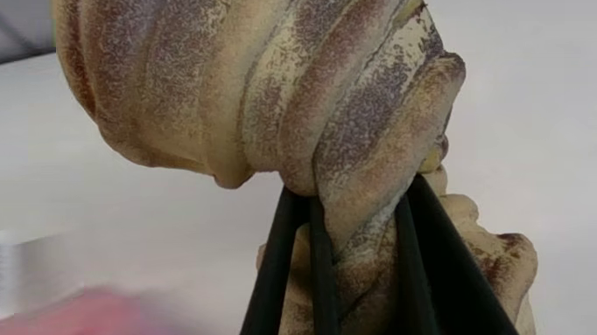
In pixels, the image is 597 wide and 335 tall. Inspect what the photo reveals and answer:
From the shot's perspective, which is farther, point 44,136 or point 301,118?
point 44,136

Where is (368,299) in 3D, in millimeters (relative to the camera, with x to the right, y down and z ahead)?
(12, 23, 98)

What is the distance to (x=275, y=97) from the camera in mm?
93

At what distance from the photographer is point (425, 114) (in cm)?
9.4

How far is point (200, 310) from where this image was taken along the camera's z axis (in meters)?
0.259

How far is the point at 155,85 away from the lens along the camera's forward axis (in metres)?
0.095

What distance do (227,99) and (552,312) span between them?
221mm

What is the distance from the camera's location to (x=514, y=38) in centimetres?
29.2

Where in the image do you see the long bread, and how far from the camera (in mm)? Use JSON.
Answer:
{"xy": [237, 37], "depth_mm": 91}

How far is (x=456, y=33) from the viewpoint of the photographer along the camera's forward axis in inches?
11.54

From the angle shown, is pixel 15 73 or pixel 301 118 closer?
pixel 301 118

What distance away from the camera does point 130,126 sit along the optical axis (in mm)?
101

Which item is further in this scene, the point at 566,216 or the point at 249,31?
the point at 566,216

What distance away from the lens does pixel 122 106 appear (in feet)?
0.324

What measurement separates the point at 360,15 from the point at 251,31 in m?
0.018

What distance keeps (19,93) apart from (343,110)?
248mm

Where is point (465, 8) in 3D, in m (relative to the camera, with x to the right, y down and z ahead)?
(0.087, -0.083, 0.297)

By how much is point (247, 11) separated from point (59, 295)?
21.6 centimetres
